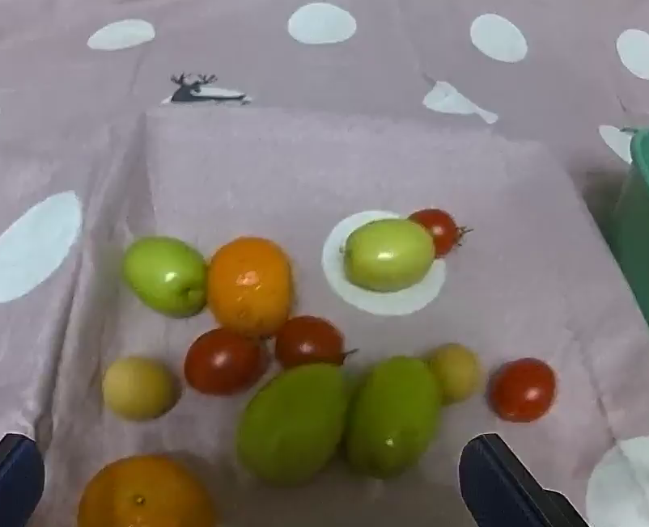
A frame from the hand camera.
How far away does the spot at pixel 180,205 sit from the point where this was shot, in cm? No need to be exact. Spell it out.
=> twenty-seven centimetres
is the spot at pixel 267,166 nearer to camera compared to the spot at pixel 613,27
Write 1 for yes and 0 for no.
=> 1
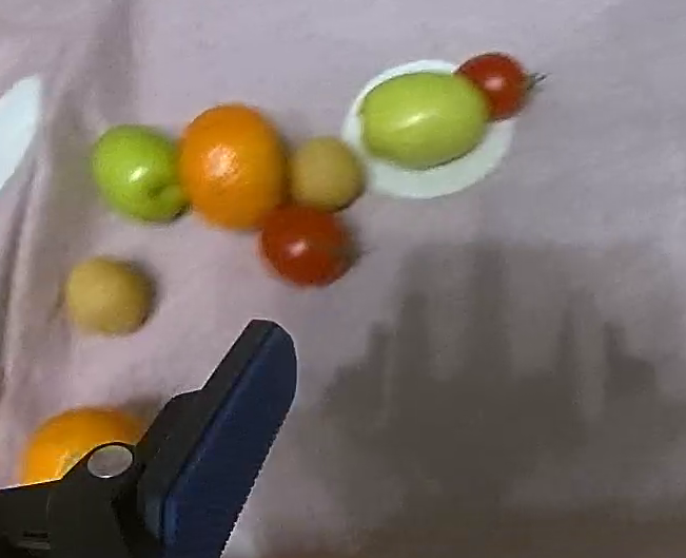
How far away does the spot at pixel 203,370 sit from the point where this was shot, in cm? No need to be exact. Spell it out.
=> twenty-one centimetres
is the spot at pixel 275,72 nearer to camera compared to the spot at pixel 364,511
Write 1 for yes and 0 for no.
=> 0
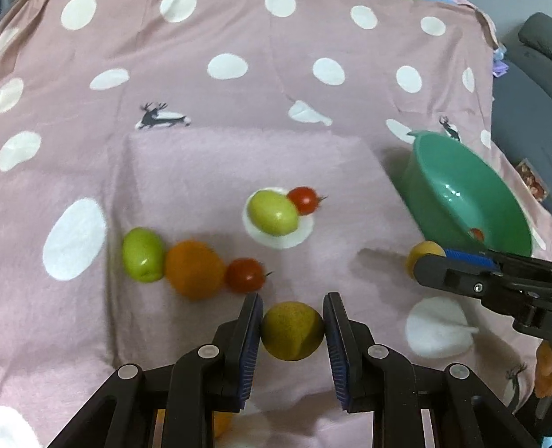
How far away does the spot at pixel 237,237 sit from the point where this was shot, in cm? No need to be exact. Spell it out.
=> twenty-three centimetres
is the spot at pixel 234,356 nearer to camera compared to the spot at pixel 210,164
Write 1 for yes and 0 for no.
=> 1
